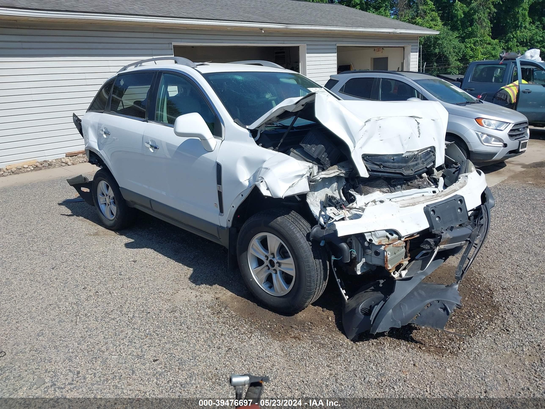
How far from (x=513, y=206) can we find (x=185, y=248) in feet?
14.6

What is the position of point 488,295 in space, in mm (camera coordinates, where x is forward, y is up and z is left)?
(3848, -785, -1861)

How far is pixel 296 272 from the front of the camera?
133 inches

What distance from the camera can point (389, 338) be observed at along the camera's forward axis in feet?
10.9

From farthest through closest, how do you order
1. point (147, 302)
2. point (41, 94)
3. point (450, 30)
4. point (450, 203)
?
1. point (450, 30)
2. point (41, 94)
3. point (147, 302)
4. point (450, 203)

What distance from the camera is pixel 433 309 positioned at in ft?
10.5

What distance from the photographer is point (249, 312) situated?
3.72m

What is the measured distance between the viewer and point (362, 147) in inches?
133

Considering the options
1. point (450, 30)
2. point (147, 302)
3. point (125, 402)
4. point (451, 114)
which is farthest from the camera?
point (450, 30)

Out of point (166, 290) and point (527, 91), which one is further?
point (527, 91)

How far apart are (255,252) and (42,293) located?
84.6 inches

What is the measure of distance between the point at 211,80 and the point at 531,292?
3.44 metres

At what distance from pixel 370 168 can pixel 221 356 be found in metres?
1.77

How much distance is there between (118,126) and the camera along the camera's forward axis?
5094 mm

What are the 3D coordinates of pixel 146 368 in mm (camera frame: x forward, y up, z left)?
(3082, -1131, 873)

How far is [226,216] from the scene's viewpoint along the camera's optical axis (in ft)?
12.7

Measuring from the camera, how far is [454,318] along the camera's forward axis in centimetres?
354

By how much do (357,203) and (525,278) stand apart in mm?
2036

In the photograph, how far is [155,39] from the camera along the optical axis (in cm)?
1191

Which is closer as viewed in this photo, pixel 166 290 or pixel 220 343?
pixel 220 343

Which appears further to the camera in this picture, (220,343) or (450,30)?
(450,30)

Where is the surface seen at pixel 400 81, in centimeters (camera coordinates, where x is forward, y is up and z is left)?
(884, 243, -253)

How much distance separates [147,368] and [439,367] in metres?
1.98
